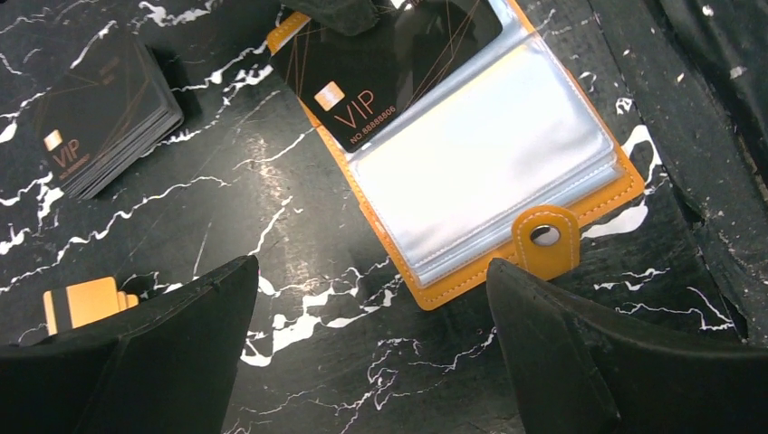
(1) The card holder at [500, 157] is fixed in place; which horizontal direction should the black card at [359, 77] be shifted to reach it?
[A] left
[B] right
Solution: B
(2) For the black card to reach the card holder at [500, 157], which vertical direction in the image does it need to move?
[A] up
[B] down
Solution: B
